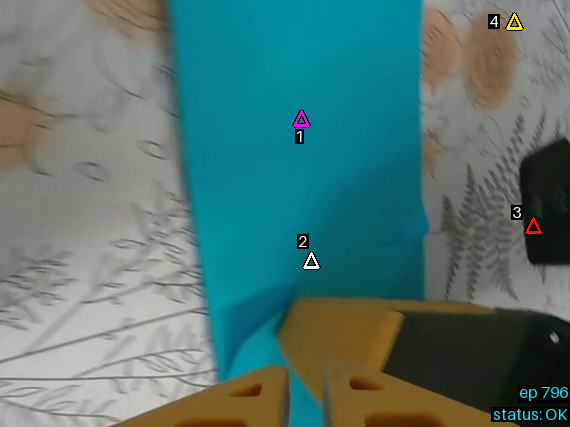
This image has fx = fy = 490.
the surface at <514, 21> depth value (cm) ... 21
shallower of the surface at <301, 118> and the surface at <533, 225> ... surface at <301, 118>
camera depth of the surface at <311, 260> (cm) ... 16
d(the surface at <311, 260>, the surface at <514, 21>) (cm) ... 14
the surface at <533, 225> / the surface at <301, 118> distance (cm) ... 9
